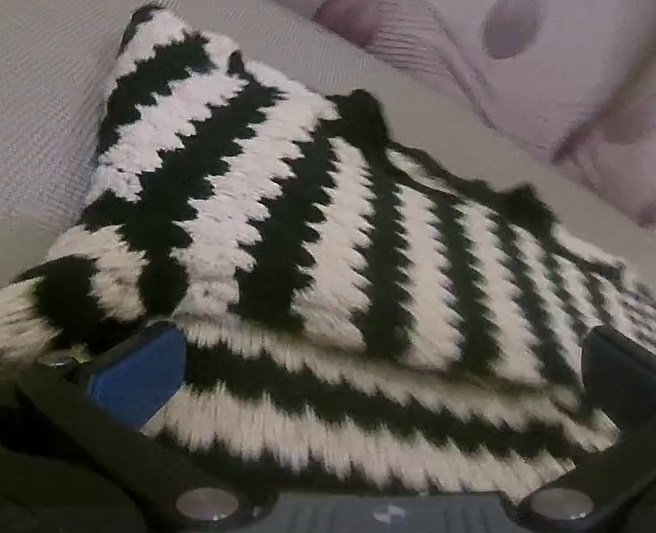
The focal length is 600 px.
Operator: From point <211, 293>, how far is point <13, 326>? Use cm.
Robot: 7 cm.
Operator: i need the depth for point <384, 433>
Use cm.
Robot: 20 cm.
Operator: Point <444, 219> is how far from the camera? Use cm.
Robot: 32 cm.
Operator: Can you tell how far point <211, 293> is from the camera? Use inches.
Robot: 8 in.
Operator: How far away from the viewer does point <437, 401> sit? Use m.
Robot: 0.23 m.
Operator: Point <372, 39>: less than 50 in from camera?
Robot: Yes.
